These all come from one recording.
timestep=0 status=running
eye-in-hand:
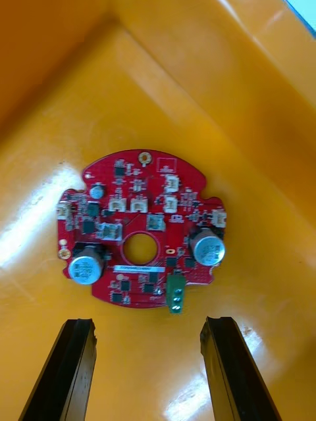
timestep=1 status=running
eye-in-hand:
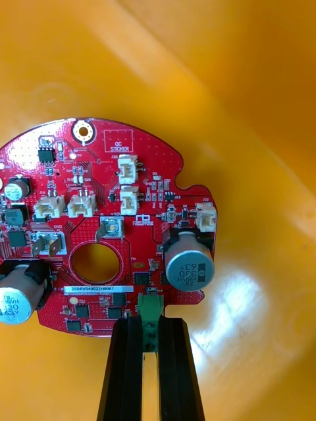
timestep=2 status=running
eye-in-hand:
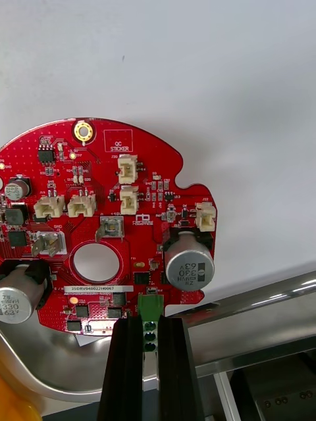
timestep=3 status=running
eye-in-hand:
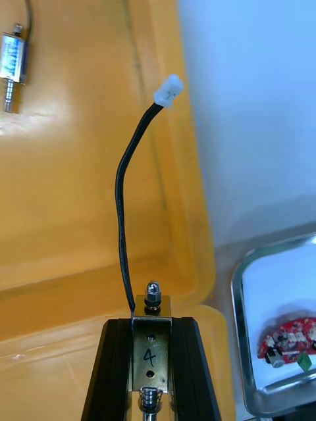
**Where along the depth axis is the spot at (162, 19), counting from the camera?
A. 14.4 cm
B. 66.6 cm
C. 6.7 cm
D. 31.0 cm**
A

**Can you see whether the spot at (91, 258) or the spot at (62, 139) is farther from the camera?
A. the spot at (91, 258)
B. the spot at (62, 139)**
A

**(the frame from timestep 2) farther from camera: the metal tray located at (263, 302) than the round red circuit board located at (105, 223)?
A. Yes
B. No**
A

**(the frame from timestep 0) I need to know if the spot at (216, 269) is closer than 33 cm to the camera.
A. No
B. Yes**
B

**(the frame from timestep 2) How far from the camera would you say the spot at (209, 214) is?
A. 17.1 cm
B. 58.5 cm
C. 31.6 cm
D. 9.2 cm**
D

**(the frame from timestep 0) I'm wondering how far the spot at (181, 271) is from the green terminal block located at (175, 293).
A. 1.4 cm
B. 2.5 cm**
A

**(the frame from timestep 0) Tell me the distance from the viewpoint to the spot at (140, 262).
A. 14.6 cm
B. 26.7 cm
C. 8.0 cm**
A

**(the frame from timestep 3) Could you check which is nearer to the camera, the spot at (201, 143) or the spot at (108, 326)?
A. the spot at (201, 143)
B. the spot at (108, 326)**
B

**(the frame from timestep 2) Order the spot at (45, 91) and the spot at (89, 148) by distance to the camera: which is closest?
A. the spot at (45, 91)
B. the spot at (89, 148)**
B

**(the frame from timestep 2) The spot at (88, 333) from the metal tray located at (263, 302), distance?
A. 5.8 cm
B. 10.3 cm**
B

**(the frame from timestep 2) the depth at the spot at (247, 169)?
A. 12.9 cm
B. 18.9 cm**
A

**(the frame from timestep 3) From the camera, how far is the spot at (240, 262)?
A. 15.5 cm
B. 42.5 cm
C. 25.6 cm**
C

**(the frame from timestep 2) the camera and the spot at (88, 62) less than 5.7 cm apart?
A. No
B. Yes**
A

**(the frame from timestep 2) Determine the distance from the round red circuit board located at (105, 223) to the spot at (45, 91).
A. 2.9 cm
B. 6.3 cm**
B

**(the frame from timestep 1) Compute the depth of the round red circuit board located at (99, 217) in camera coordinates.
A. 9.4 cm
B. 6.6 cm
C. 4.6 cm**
A

